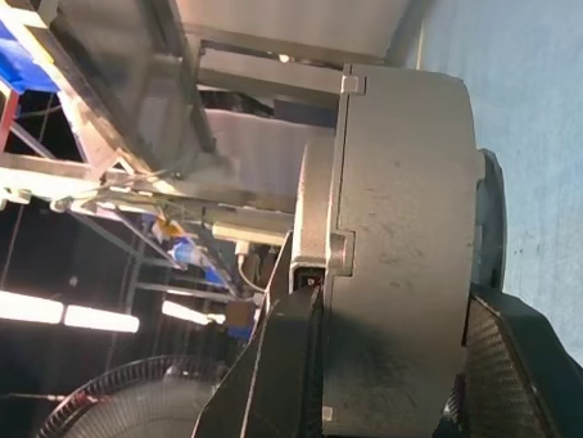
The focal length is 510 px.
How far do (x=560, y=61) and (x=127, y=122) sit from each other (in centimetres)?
61.9

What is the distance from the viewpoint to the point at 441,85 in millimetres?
99

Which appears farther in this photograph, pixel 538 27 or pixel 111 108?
pixel 111 108

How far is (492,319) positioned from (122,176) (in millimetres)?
902

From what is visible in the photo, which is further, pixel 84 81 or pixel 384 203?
pixel 84 81

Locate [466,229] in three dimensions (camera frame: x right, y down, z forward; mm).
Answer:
(30, 2, 85)

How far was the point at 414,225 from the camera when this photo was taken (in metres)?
0.09

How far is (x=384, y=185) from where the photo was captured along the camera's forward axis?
3.49 inches

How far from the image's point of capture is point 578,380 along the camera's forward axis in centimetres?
6.3

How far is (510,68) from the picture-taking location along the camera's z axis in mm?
378

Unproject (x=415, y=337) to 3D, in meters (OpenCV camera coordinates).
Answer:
(0.022, 0.021, 0.086)

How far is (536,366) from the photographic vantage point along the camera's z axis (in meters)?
0.07

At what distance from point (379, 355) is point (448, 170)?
3.5cm

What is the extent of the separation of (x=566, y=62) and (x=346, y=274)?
0.884 ft

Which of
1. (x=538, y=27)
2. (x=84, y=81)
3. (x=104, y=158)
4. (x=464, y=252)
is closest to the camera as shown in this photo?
(x=464, y=252)

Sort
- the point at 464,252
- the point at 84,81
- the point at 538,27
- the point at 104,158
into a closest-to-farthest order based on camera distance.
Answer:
1. the point at 464,252
2. the point at 538,27
3. the point at 84,81
4. the point at 104,158

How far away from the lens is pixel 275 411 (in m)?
0.06

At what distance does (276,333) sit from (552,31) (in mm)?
320

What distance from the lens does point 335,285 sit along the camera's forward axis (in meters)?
0.09

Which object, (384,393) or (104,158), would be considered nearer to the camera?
(384,393)

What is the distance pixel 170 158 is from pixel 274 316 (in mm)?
935

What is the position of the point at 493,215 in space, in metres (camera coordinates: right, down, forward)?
(0.041, -0.001, 0.099)

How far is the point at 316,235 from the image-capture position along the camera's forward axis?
97 mm
